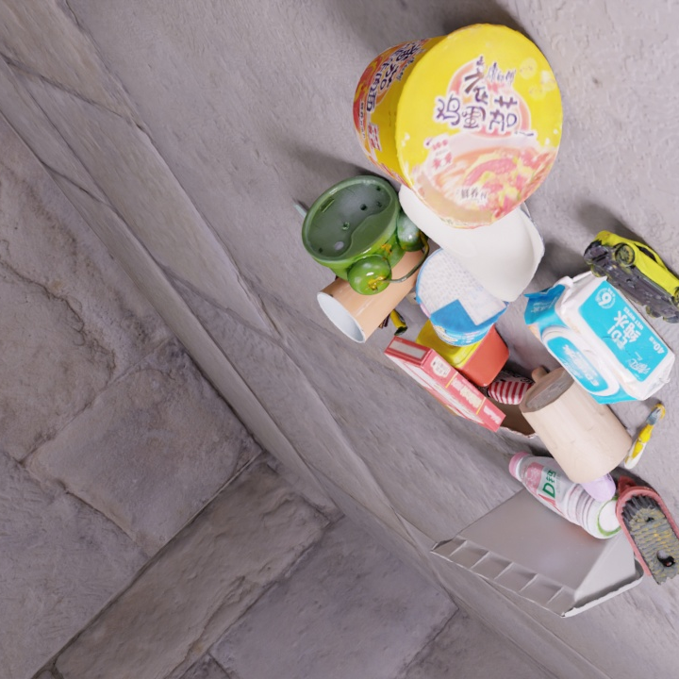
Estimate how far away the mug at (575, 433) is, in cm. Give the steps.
Edge pixels: (540, 376), (611, 471)
Real span: about 13.3 cm
Apparent span = sqrt((611 - 540)^2 + (471 - 376)^2) = 119 px
Focal length: about 870 px
Depth = focal length * real span / apparent span = 870 * 13.3 / 119 = 97.2 cm
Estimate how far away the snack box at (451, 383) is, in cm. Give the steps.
Edge pixels: (393, 338), (497, 430)
Real span: about 16.2 cm
Apparent span = sqrt((497 - 393)^2 + (430 - 338)^2) = 139 px
Depth = focal length * real span / apparent span = 870 * 16.2 / 139 = 101.4 cm
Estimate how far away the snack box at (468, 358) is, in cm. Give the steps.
Edge pixels: (425, 321), (499, 374)
Real span: about 10.8 cm
Apparent span = sqrt((499 - 425)^2 + (374 - 321)^2) = 91 px
Depth = focal length * real span / apparent span = 870 * 10.8 / 91 = 103.3 cm
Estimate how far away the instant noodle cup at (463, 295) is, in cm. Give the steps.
Edge pixels: (421, 266), (492, 327)
Real span: about 10.1 cm
Apparent span = sqrt((492 - 421)^2 + (327 - 266)^2) = 94 px
Depth = focal length * real span / apparent span = 870 * 10.1 / 94 = 93.5 cm
